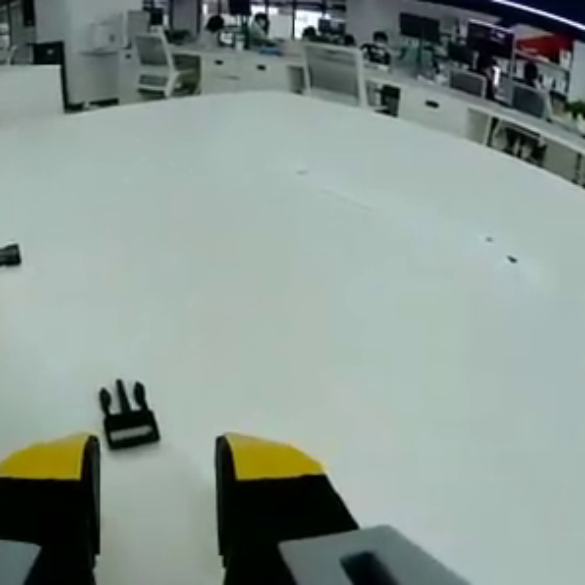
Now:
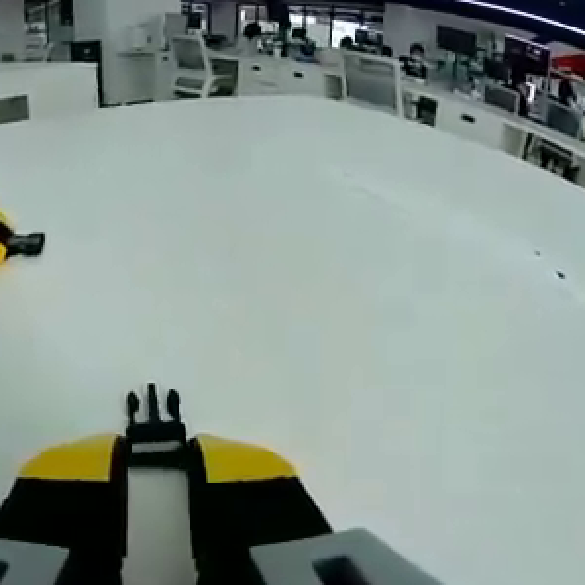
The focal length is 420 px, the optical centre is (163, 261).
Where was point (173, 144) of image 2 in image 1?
[137, 149]
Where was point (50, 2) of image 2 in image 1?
[11, 4]
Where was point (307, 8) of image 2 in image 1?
[269, 0]
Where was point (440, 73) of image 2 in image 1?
[404, 60]
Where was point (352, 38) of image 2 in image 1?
[315, 28]
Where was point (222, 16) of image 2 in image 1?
[184, 11]
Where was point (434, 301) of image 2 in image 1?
[387, 291]
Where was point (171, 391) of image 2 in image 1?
[137, 384]
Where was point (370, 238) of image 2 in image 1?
[325, 234]
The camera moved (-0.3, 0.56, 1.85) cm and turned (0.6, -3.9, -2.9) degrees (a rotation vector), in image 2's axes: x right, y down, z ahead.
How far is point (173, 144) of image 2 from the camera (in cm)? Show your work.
In image 1: (137, 149)
Lens distortion: small
Without the rotation = (137, 149) rotated by (-0.6, 3.9, 2.9) degrees = (171, 153)
Shift in y = 153 - 144 = 9 px, too small to triangulate
Depth by eye ≈ 45.3 cm
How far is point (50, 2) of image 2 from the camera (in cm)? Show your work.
In image 1: (11, 4)
Lens distortion: too large to triangulate
Depth by eye ≈ 437.9 cm
